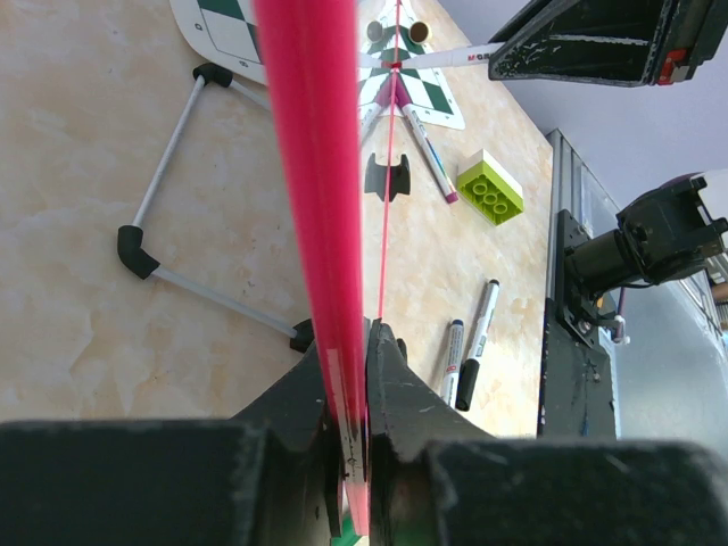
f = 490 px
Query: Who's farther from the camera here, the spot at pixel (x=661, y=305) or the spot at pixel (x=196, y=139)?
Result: spot at pixel (x=661, y=305)
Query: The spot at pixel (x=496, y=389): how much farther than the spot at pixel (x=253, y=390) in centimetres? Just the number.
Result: 14.5
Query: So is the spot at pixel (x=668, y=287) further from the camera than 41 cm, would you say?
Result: Yes
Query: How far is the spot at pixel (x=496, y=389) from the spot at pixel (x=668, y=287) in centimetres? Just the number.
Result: 63.8
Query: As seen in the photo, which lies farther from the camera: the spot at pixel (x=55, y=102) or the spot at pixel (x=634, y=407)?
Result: spot at pixel (x=634, y=407)
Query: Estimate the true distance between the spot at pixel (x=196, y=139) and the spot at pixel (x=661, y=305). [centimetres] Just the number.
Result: 77.8
